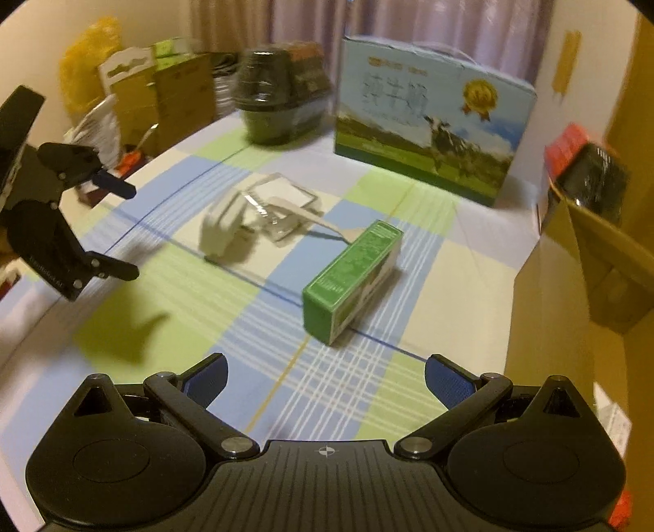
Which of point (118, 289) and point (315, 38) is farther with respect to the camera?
point (315, 38)

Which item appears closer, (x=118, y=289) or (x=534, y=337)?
(x=534, y=337)

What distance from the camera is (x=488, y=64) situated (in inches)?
33.90

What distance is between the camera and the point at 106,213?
37.1 centimetres

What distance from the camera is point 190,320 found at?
0.898 ft

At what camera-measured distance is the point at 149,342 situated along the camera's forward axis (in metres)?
0.254

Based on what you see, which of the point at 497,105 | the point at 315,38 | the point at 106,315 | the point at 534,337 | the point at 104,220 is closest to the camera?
the point at 534,337

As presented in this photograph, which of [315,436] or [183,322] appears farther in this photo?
[183,322]

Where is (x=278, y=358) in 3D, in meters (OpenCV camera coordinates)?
(-0.042, 0.064, 0.257)

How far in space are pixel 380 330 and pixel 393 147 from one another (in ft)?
0.959

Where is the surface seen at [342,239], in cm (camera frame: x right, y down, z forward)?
(1.8, -5.1, 35.3)

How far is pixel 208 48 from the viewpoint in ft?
4.318

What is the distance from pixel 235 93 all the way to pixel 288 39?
3.661ft

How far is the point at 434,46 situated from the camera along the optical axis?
3.019ft

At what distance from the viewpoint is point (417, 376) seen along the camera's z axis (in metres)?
0.252

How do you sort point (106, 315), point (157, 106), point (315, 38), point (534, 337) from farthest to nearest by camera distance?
point (315, 38)
point (157, 106)
point (106, 315)
point (534, 337)

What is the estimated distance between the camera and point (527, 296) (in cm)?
26.5

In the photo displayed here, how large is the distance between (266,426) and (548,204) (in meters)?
0.453

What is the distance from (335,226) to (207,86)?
1217 millimetres

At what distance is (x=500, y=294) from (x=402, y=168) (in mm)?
245

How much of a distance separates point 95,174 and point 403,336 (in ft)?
1.143

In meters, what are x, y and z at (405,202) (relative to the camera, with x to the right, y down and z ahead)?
(0.110, -0.113, 0.408)

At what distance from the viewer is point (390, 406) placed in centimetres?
23.4
